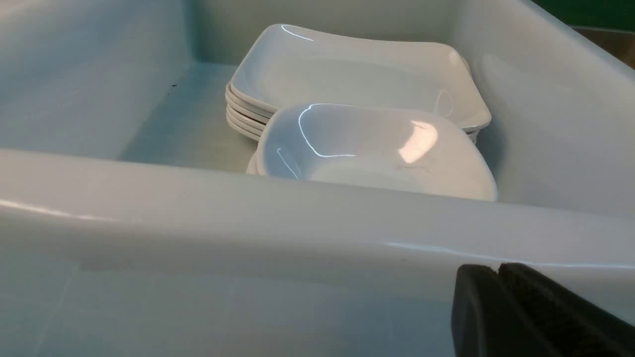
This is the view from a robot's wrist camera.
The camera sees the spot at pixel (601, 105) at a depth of 28.2 centimetres.
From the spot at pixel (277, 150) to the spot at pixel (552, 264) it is 15.5 centimetres.
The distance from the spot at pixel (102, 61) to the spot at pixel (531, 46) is 35.5 centimetres.
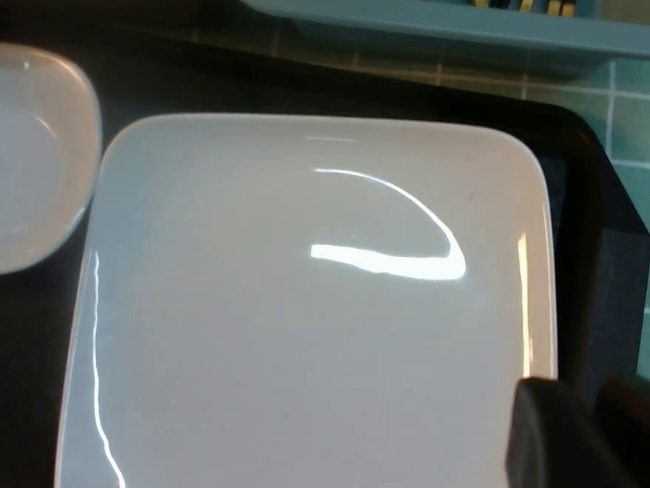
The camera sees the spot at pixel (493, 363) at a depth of 34.6 centimetres.
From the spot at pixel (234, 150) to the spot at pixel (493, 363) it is 17.9 centimetres.
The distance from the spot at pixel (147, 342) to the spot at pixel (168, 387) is 2.6 centimetres.
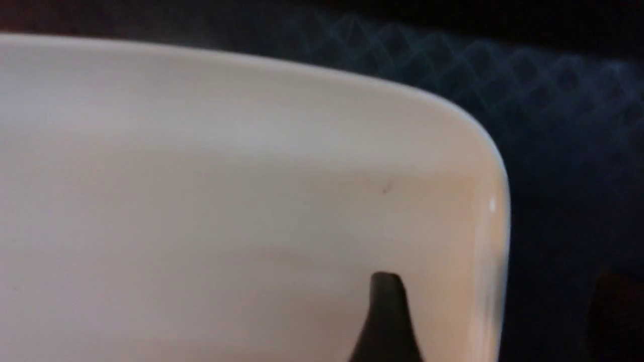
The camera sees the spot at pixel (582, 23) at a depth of 15.4 centimetres.
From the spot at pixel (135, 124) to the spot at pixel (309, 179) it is 6.6 centimetres.
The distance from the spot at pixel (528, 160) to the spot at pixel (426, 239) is 4.5 centimetres.
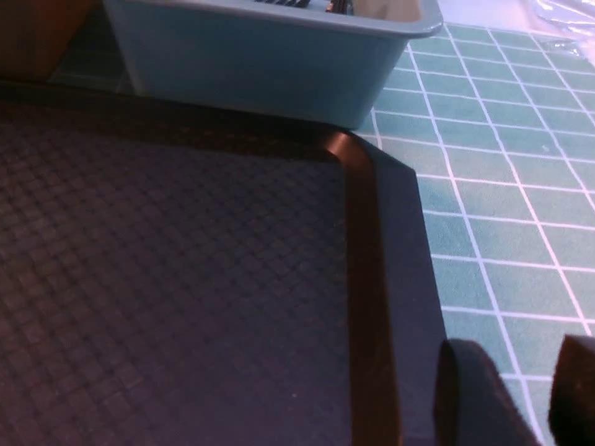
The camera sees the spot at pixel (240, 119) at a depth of 38.2 centimetres.
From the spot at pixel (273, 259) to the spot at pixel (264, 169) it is 7.9 centimetres.
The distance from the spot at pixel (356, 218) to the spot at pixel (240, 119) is 11.3 centimetres.
